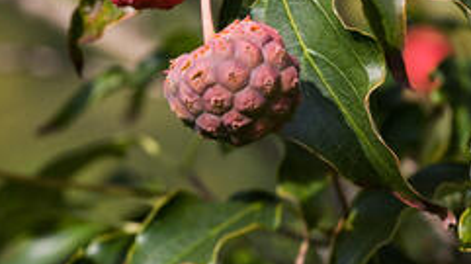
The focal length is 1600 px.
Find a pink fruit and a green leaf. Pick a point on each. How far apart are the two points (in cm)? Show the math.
Pink fruit: at (235, 85), depth ≈ 24.6 cm
Green leaf: at (311, 40), depth ≈ 26.4 cm
Gap in the image plane ≈ 1.4 cm
Depth gap = 26.4 - 24.6 = 1.8 cm
Straight-line distance = sqrt(gap in the image plane^2 + depth gap^2) = sqrt(1.4^2 + 1.8^2) = 2.3 cm
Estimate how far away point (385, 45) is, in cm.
26.9
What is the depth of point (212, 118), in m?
0.25
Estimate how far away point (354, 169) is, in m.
0.26
